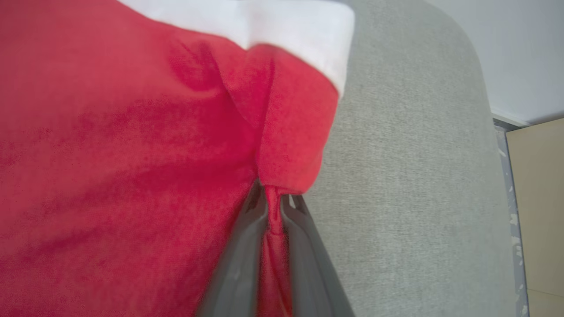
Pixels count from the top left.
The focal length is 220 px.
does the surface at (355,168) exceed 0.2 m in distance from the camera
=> no
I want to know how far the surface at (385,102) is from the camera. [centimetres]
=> The camera is 14.5 cm from the surface at (385,102).
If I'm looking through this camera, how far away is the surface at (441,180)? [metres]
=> Roughly 0.153 m from the viewpoint.
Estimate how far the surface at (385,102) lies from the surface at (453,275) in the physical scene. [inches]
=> approx 5.1 in
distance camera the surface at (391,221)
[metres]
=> The depth is 0.133 m.
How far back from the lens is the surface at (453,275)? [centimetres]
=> 14.5 cm or so.
